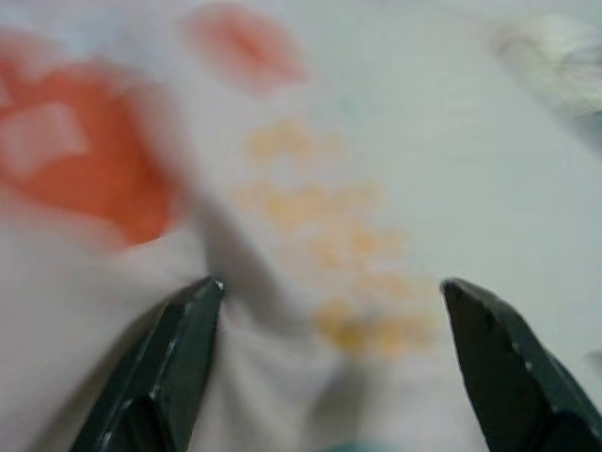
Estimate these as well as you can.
Find the difference in distance from the camera, pixel (176, 32) versus pixel (244, 403).
[A] 2.8 centimetres
[B] 0.7 centimetres
[C] 1.4 centimetres
[A]

Find the difference in distance from the camera, pixel (287, 281) versus pixel (512, 311).
[A] 3.7 centimetres
[B] 1.9 centimetres
[A]

Looking at this photo, what's the depth of pixel (165, 298)?
[A] 31.9 centimetres
[B] 17.4 centimetres
[C] 9.5 centimetres
[C]

